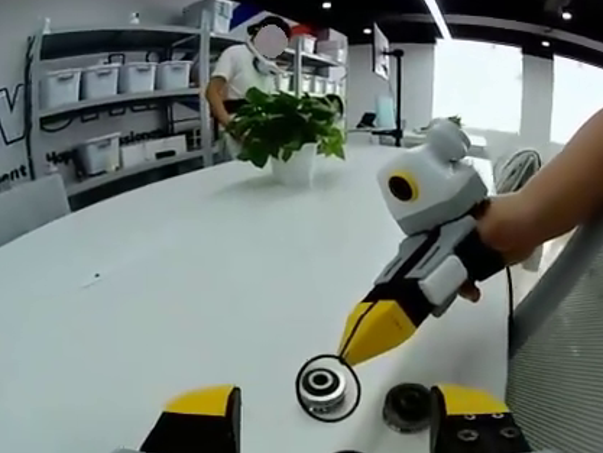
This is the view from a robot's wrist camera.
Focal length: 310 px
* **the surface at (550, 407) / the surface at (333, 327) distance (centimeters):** 23.8
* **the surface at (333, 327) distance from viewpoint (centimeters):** 31.9
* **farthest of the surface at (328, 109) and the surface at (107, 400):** surface at (328, 109)
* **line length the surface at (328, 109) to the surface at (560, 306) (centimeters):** 79.8
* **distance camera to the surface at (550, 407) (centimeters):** 16.1
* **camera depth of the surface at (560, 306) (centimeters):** 23.7
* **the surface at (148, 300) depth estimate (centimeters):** 38.5
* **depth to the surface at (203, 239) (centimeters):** 57.7
